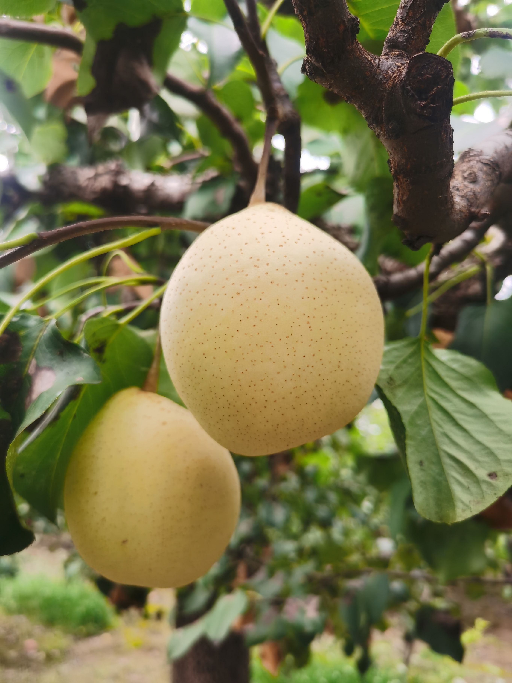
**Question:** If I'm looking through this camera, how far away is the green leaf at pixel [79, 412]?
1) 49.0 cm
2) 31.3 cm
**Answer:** 2

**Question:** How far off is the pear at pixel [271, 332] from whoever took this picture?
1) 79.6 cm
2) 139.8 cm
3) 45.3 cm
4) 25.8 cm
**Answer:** 4

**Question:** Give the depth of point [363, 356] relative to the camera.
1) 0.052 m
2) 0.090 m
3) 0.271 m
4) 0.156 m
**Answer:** 3

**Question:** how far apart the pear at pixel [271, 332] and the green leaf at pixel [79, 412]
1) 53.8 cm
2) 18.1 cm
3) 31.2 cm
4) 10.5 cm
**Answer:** 4

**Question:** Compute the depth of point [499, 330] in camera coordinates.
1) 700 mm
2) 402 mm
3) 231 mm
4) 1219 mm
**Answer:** 2

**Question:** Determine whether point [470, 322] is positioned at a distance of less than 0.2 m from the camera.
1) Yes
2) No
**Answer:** 2

